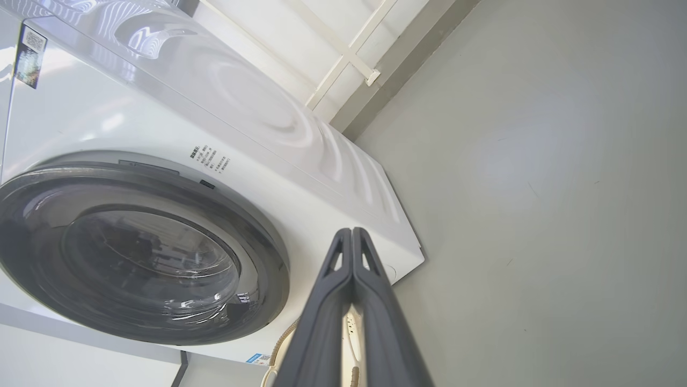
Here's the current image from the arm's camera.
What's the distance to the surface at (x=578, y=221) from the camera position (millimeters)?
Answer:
Relative to the camera, the surface at (x=578, y=221) sits at a depth of 383 mm.
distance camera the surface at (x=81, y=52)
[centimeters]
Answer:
Along the camera's viewing axis, the surface at (x=81, y=52) is 27.5 cm out.
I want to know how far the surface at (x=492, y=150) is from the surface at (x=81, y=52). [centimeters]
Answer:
The Euclidean distance from the surface at (x=492, y=150) to the surface at (x=81, y=52) measures 69.7 cm.
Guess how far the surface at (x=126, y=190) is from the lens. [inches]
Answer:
Seen from the camera, the surface at (x=126, y=190) lies at a depth of 13.0 in.
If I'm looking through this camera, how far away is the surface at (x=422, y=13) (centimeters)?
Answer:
The estimated depth of the surface at (x=422, y=13) from the camera is 105.7 cm.
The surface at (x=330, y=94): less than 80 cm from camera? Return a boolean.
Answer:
false
